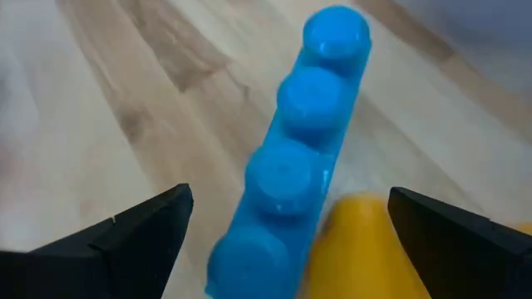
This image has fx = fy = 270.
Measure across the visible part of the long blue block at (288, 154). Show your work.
Real size ~ 3.0 cm
Endpoints: (260, 146), (334, 169)
Size in pixels = sqrt((334 - 260)**2 + (169 - 146)**2) = 77 px
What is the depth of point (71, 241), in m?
0.06
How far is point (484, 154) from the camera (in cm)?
13.9
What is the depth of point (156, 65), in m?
0.19
